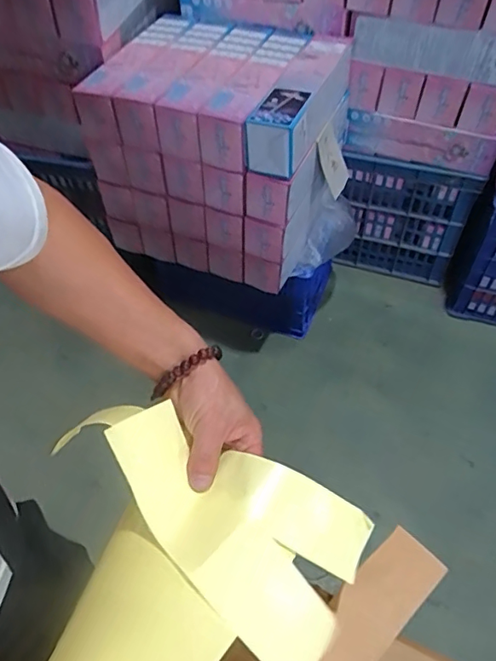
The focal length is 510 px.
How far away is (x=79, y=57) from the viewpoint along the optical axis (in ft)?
3.948

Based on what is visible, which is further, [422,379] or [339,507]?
[422,379]

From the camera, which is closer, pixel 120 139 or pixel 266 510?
pixel 266 510

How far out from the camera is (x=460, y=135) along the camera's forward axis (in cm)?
133.3

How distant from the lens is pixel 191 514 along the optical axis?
1.265 feet

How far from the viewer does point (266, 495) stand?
0.390 metres

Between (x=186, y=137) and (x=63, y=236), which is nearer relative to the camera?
(x=63, y=236)

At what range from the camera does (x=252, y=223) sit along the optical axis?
115.9 centimetres

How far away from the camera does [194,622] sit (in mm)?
348

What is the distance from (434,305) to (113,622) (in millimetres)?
1508

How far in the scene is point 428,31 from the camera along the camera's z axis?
1.183 meters

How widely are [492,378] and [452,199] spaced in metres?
0.534

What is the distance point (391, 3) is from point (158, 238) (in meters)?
0.776

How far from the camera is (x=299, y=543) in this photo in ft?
1.260

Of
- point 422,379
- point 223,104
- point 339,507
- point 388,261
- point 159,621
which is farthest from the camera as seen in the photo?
point 388,261

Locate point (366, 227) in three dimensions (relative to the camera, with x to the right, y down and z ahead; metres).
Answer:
(0.391, -0.340, 1.683)

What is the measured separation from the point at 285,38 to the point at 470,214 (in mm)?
715

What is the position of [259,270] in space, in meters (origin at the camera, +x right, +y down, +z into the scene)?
(0.029, -0.149, 1.263)

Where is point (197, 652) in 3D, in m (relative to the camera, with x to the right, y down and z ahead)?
(-0.034, 0.215, 0.338)

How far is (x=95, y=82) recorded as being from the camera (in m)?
1.124

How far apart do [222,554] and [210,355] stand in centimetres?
15.5

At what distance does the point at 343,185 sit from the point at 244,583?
1.078 metres

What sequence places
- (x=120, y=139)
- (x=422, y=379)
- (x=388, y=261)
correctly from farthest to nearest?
(x=388, y=261)
(x=422, y=379)
(x=120, y=139)
